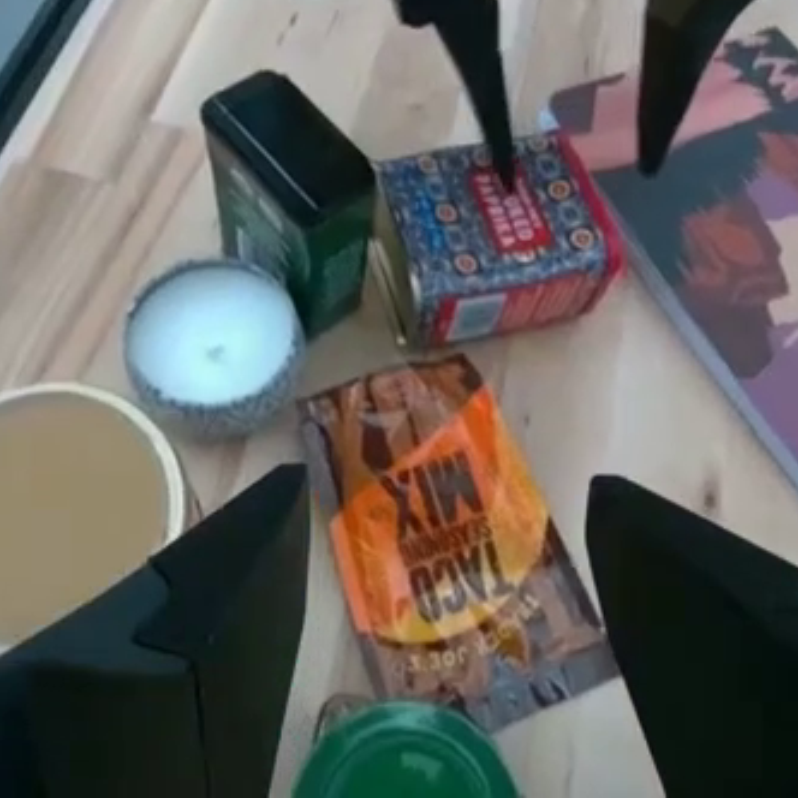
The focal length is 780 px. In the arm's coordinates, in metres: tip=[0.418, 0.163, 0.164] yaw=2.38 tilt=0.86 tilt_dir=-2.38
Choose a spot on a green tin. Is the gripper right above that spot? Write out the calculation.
Green tin: at (289, 164)
Spot straight below the gripper: (388, 669)
Gap right in the picture ≈ -0.035 m
Gap up in the picture ≈ 0.132 m
Picture right, in the arm's axes = (cos(yaw), sin(yaw)) = (cos(2.38), sin(2.38)) = (-0.724, 0.690)
Picture up, in the arm's axes = (-sin(yaw), cos(yaw)) = (-0.690, -0.724)
Move = gap right * picture right + gap up * picture up = -0.035 * (-0.724, 0.690) + 0.132 * (-0.690, -0.724) = (-0.066, -0.120) m
Target = tip + move = (0.418, 0.163) + (-0.066, -0.120) = (0.352, 0.043) m
Length of the move = sqrt((-0.066)^2 + (-0.120)^2) = 0.137 m
Lined up (within 0.02 m)? 0.137 >= 0.02, so no
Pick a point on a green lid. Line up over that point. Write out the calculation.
Green lid: at (407, 748)
Spot straight below the gripper: (388, 669)
Gap right in the picture ≈ -0.003 m
Gap up in the picture ≈ -0.029 m
Picture right, in the arm's axes = (cos(yaw), sin(yaw)) = (cos(2.38), sin(2.38)) = (-0.724, 0.690)
Picture up, in the arm's axes = (-sin(yaw), cos(yaw)) = (-0.690, -0.724)
Move = gap right * picture right + gap up * picture up = -0.003 * (-0.724, 0.690) + (-0.029) * (-0.690, -0.724) = (0.022, 0.019) m
Target = tip + move = (0.418, 0.163) + (0.022, 0.019) = (0.440, 0.182) m
Length of the move = sqrt(0.022^2 + 0.019^2) = 0.029 m
Lined up before moving (within 0.02 m)? 0.029 >= 0.02, so no
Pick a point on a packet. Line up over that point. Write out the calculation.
Packet: at (477, 621)
Spot straight below the gripper: (388, 669)
Gap right in the picture ≈ 0.029 m
Gap up in the picture ≈ 0.016 m
Picture right, in the arm's axes = (cos(yaw), sin(yaw)) = (cos(2.38), sin(2.38)) = (-0.724, 0.690)
Picture up, in the arm's axes = (-sin(yaw), cos(yaw)) = (-0.690, -0.724)
Move = gap right * picture right + gap up * picture up = 0.029 * (-0.724, 0.690) + 0.016 * (-0.690, -0.724) = (-0.032, 0.008) m
Target = tip + move = (0.418, 0.163) + (-0.032, 0.008) = (0.386, 0.171) m
Length of the move = sqrt((-0.032)^2 + 0.008^2) = 0.033 m
Lined up before moving (within 0.02 m)? 0.033 >= 0.02, so no
